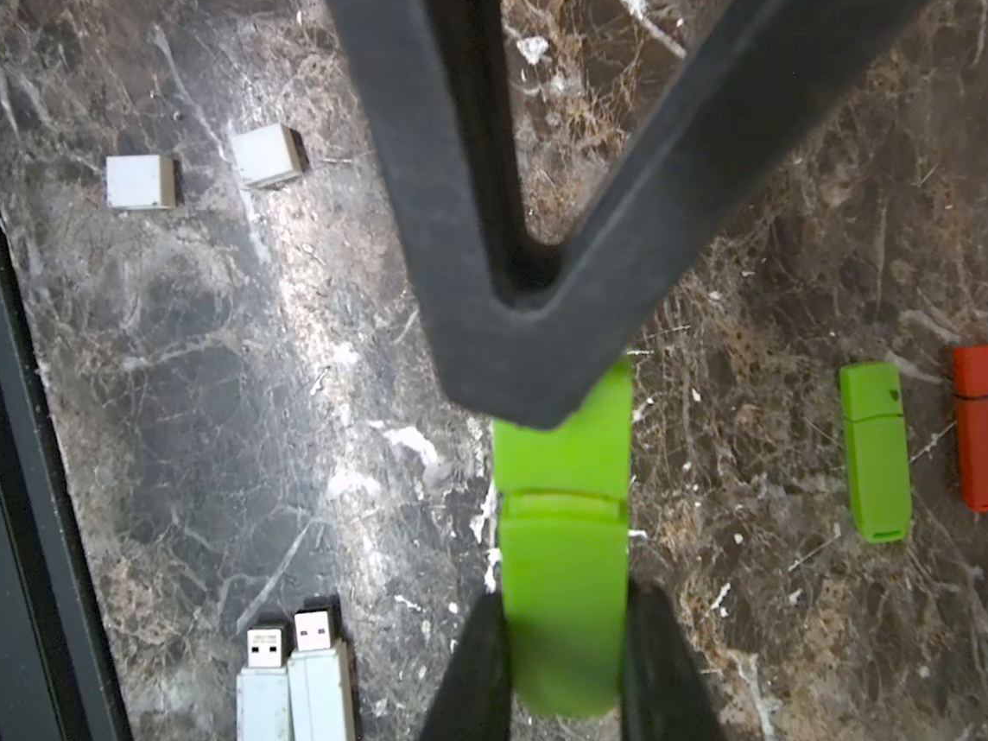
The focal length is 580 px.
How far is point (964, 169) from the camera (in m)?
0.212
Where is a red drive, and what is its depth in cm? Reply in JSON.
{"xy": [984, 424], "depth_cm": 20.6}
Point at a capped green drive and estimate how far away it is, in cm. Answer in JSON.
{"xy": [876, 450], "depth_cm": 20.4}
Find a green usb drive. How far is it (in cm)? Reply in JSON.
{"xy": [565, 584], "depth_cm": 8.3}
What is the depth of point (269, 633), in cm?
20.1
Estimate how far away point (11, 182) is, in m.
0.200
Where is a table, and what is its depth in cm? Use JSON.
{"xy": [910, 87], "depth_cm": 21.0}
